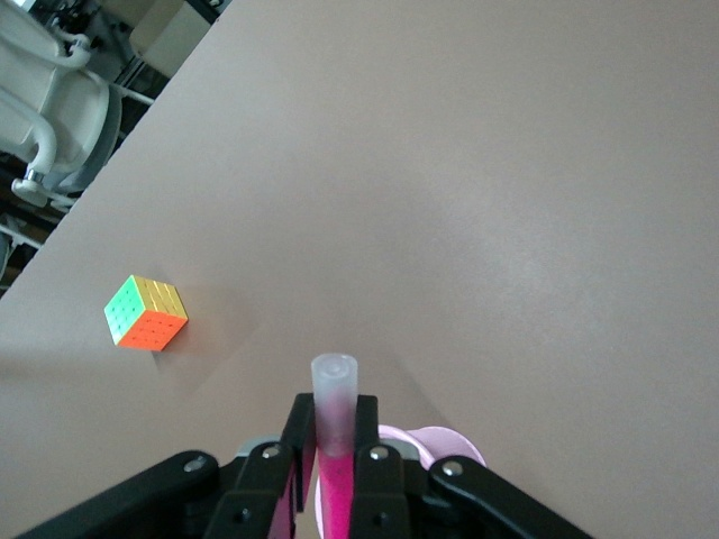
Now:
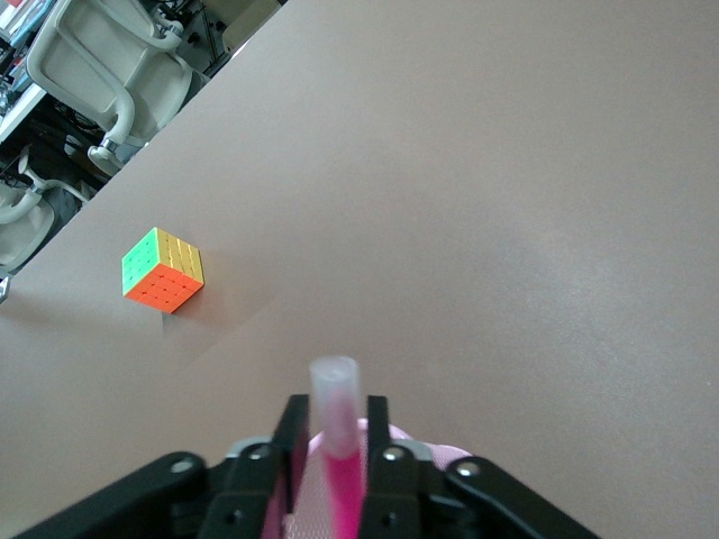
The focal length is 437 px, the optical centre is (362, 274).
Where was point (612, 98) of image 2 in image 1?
[515, 123]
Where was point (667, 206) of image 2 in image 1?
[565, 213]
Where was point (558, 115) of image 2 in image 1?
[475, 139]
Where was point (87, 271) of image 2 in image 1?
[59, 319]
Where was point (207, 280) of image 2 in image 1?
[190, 314]
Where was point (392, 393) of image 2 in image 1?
[378, 391]
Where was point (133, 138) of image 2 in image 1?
[58, 165]
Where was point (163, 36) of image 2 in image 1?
[69, 53]
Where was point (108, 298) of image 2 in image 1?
[90, 344]
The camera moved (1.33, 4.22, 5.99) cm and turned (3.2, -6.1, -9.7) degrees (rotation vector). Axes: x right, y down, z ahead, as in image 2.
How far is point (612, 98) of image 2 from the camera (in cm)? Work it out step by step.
In image 1: (515, 123)
Lens distortion: small
Corrected for the turn = (515, 123) rotated by (-3.2, 6.1, 9.7) degrees = (589, 176)
Disparity in y = 176 − 98 = 78 px
Pixels from centre = 176 − 274 = -98 px
Depth = (focal length × move down − pixels from centre × move ahead) / disparity = (437 × 4.22 − (-98) × 5.99) / 78 = (1844.14 − (-587.02)) / 78 = 2431.16 / 78 = 31.2 cm
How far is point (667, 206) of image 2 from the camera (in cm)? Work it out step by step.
In image 1: (565, 213)
Lens distortion: small
Corrected for the turn = (565, 213) rotated by (-3.2, 6.1, 9.7) degrees = (629, 276)
Disparity in y = 276 − 206 = 70 px
Pixels from centre = 276 − 274 = 2 px
Depth = (focal length × move down − pixels from centre × move ahead) / disparity = (437 × 4.22 − 2 × 5.99) / 70 = (1844.14 − 11.98) / 70 = 1832.16 / 70 = 26.2 cm
